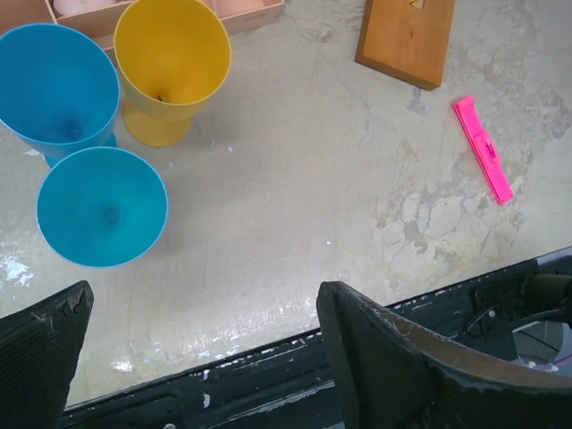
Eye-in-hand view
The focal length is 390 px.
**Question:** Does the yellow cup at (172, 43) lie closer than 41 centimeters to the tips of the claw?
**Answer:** yes

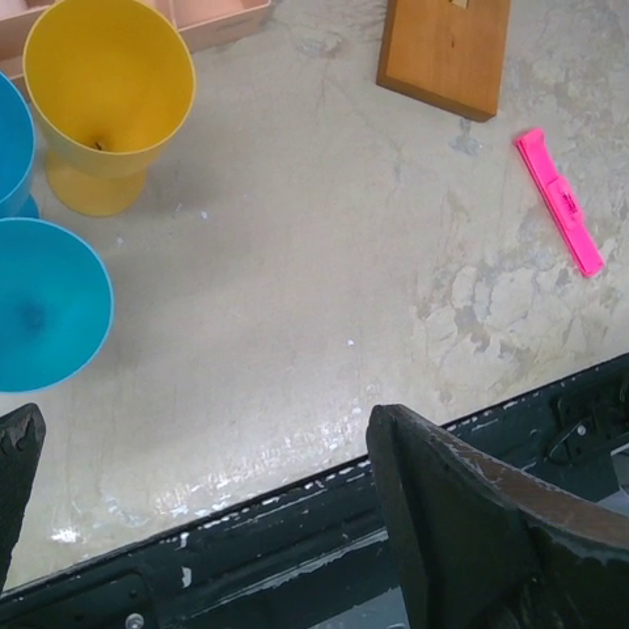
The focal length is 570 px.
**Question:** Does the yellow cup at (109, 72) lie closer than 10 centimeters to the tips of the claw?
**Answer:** no

